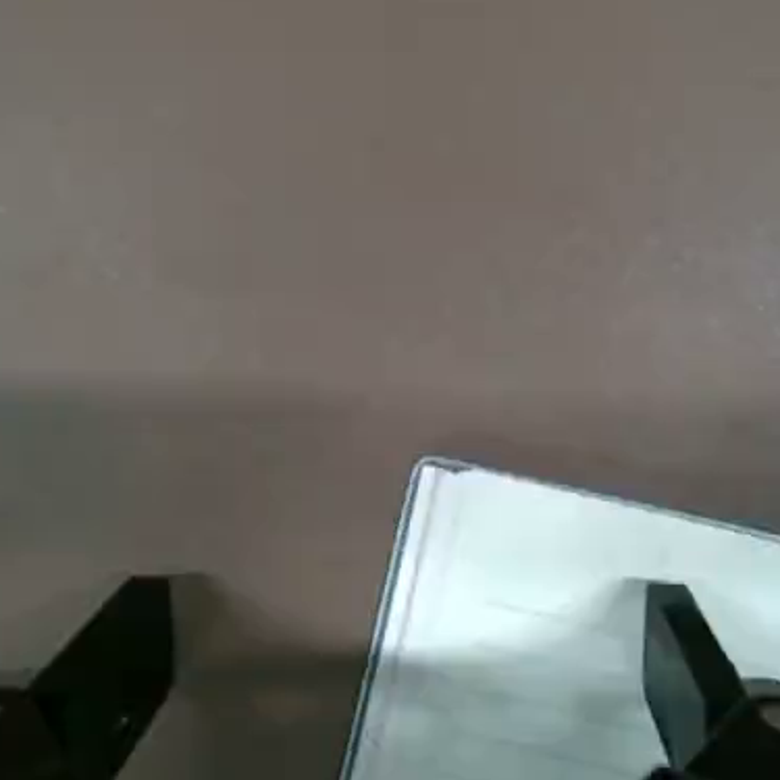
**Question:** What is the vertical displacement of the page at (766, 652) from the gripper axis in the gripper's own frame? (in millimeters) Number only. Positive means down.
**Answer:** 3

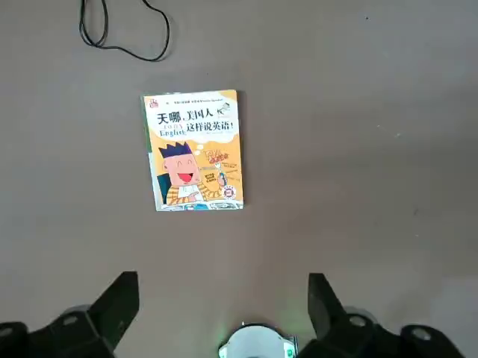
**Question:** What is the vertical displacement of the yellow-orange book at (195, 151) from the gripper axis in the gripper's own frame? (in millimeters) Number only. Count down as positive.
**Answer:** -60

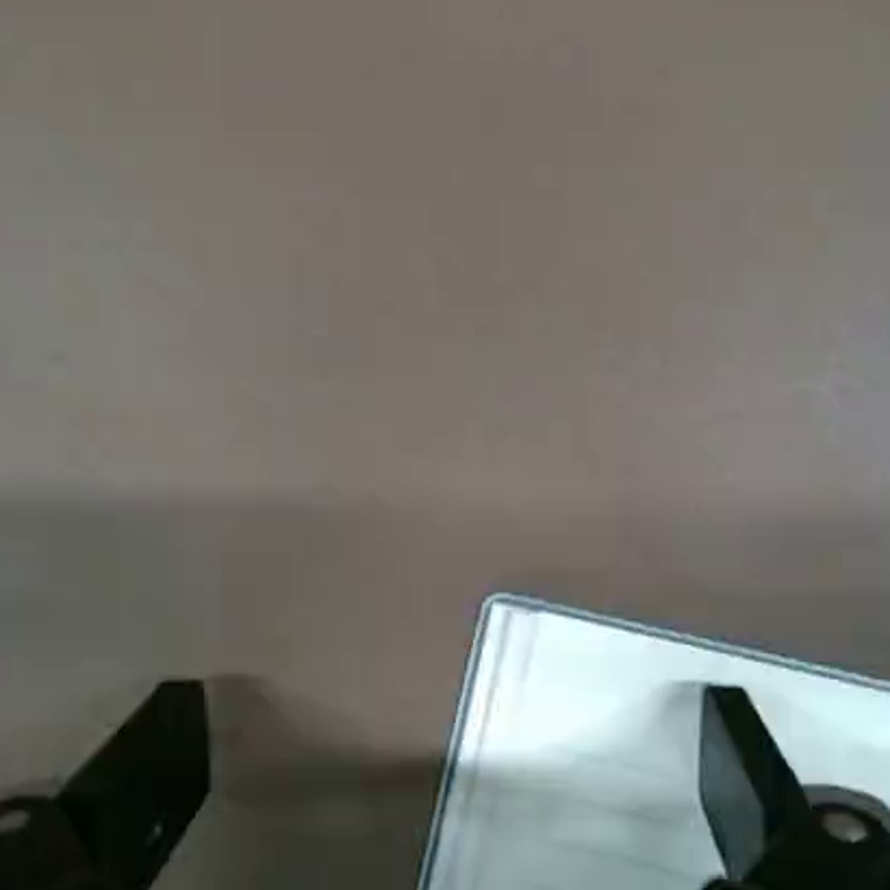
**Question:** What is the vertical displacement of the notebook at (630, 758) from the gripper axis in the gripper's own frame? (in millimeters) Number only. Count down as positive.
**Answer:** 5

